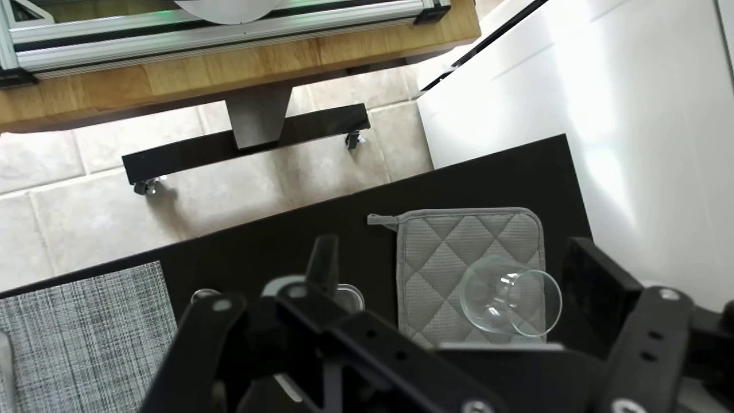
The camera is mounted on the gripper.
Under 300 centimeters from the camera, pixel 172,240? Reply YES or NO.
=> YES.
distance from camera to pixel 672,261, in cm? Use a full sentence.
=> Looking through the camera, pixel 672,261 is about 62.2 centimeters away.
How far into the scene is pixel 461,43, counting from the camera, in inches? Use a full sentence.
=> Measured from the camera, pixel 461,43 is 22.8 inches away.
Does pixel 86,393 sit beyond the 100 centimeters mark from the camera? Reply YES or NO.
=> NO.
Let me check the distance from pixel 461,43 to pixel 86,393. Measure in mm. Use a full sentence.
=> The direct distance between pixel 461,43 and pixel 86,393 works out to 607 millimeters.
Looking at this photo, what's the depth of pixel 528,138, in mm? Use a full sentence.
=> From the viewpoint of this photo, pixel 528,138 is 868 millimeters away.
